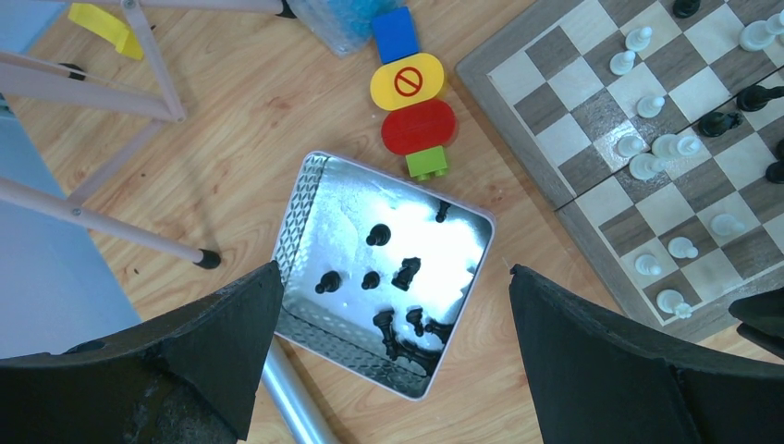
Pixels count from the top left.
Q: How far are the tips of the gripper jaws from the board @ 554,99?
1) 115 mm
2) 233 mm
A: 2
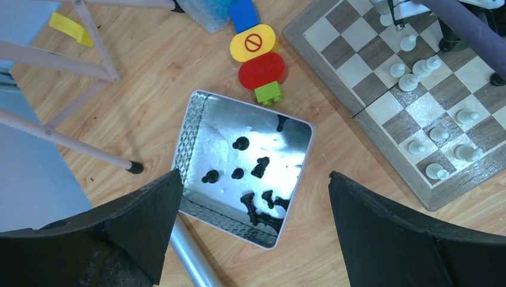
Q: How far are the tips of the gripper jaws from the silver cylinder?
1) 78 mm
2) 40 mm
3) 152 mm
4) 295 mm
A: 4
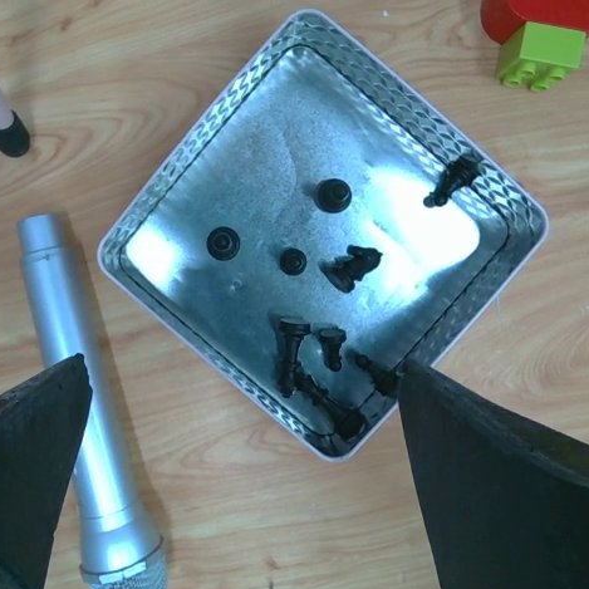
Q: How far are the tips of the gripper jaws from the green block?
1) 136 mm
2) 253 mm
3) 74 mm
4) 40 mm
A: 2
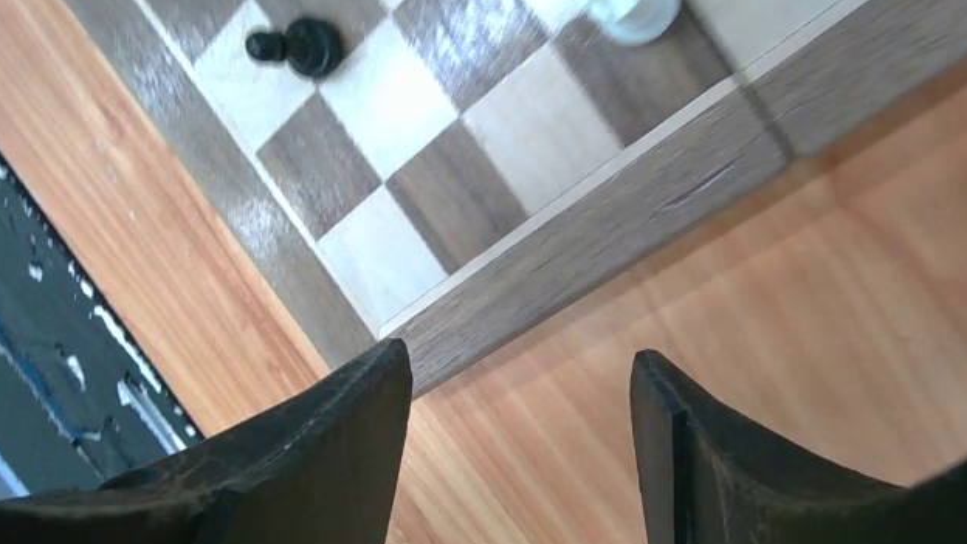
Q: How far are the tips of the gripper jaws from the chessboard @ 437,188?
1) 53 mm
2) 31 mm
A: 1
